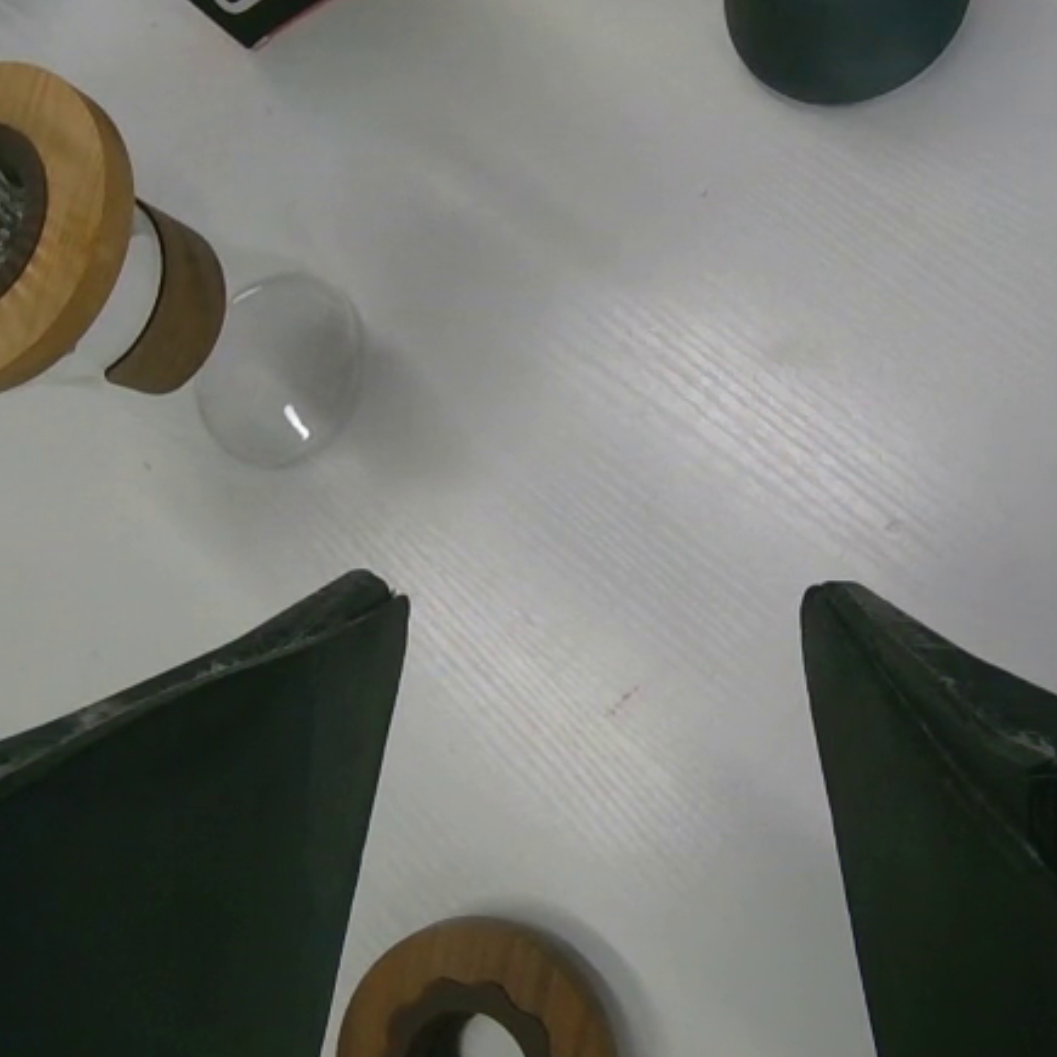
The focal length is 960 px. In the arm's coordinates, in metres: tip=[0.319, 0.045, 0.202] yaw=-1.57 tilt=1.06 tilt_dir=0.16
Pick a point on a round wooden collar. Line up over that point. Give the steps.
Round wooden collar: pixel (467, 968)
Where the gripper would land: (763, 617)
Error right in the picture ~ -0.099 m
Error up in the picture ~ -0.117 m
Picture right, in the arm's axes = (cos(yaw), sin(yaw)) = (cos(-1.57), sin(-1.57)) = (0.001, -1.000)
Picture up, in the arm's axes = (-sin(yaw), cos(yaw)) = (1.000, 0.001)
Move = error right * picture right + error up * picture up = -0.099 * (0.001, -1.000) + (-0.117) * (1.000, 0.001) = (-0.117, 0.099) m
Goal = tip + move = (0.319, 0.045) + (-0.117, 0.099) = (0.202, 0.144) m
Length of the move = sqrt((-0.117)**2 + 0.099**2) = 0.153 m
Already lined up (within 0.02 m)? 0.153 >= 0.02, so no
